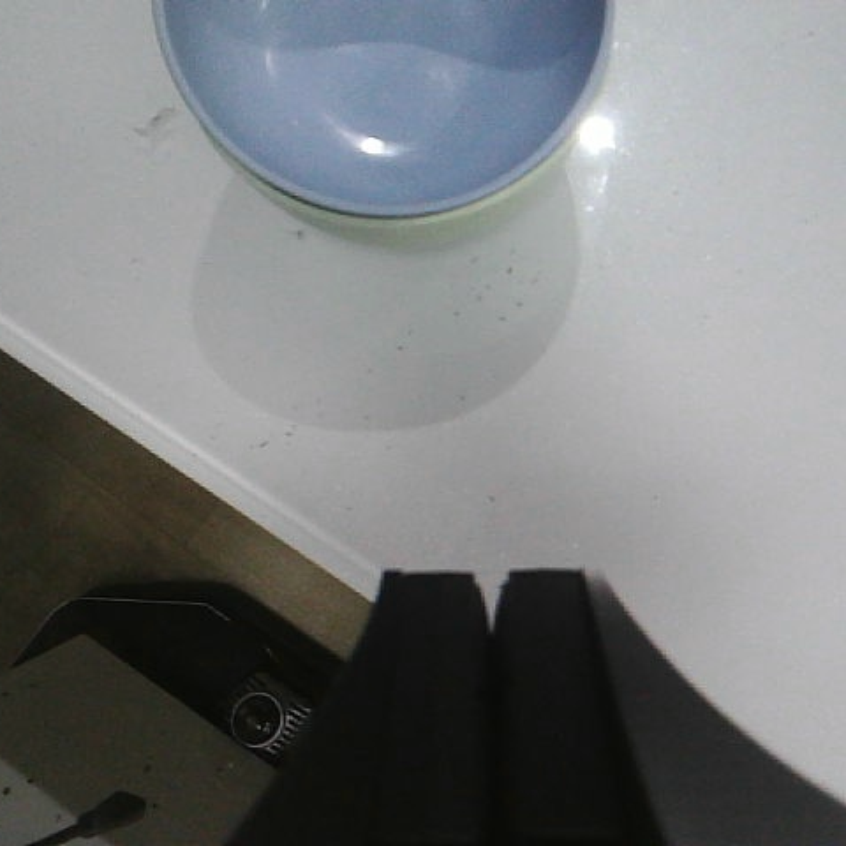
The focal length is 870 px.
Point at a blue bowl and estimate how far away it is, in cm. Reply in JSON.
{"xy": [369, 106], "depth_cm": 33.2}
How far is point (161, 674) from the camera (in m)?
0.879
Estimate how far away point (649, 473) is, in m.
0.291
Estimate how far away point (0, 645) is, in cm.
97.0
